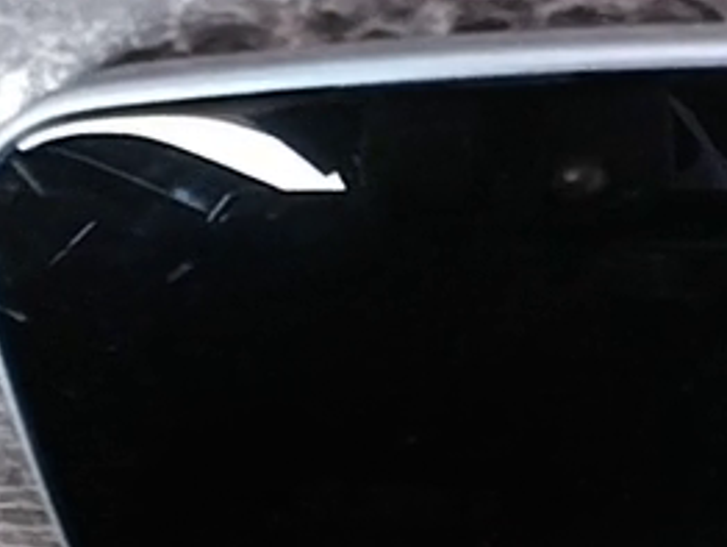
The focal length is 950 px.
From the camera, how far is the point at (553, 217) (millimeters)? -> 63 mm
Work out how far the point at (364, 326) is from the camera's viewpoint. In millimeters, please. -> 68 mm
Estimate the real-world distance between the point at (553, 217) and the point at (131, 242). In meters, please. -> 0.030 m
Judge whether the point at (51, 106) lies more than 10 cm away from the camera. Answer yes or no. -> no
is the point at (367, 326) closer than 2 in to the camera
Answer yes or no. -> no
